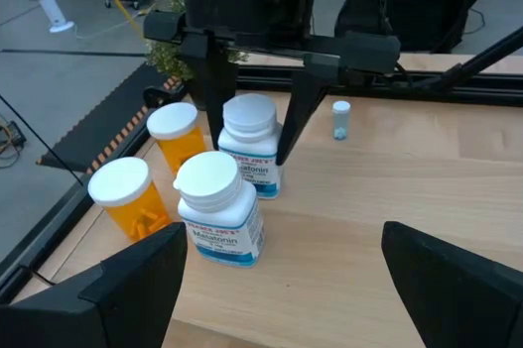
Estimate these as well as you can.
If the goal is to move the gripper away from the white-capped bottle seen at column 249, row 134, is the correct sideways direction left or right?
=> Right.
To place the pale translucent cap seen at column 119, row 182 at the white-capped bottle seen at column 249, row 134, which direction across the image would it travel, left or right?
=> Right.
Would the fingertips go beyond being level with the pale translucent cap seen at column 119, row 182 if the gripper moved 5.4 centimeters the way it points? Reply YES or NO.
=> NO.
